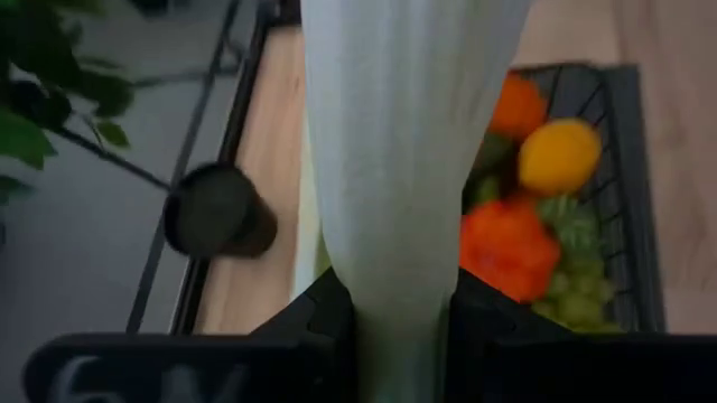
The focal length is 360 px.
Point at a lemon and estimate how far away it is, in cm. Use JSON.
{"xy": [558, 157], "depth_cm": 28.0}
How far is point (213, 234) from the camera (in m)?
0.41
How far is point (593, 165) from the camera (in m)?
0.29
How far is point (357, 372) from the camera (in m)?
0.08
